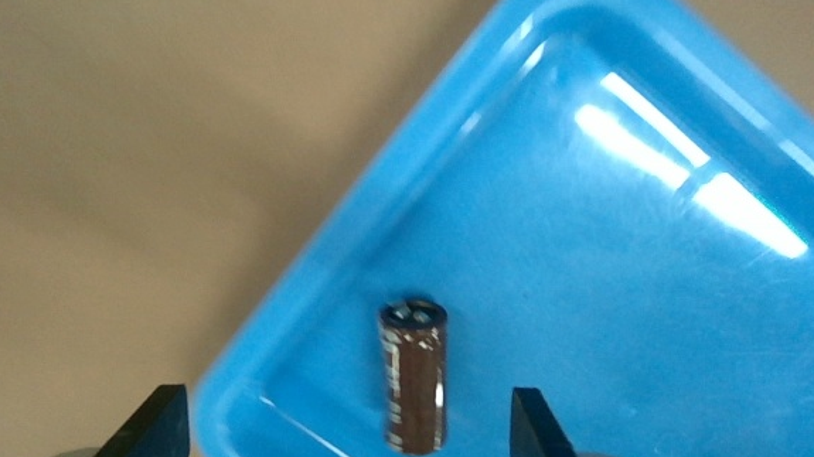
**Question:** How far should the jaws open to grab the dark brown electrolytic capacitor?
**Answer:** About 2.4 cm.

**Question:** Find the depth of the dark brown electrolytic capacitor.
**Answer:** About 22.2 cm.

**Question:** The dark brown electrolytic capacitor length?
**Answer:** About 6.6 cm.

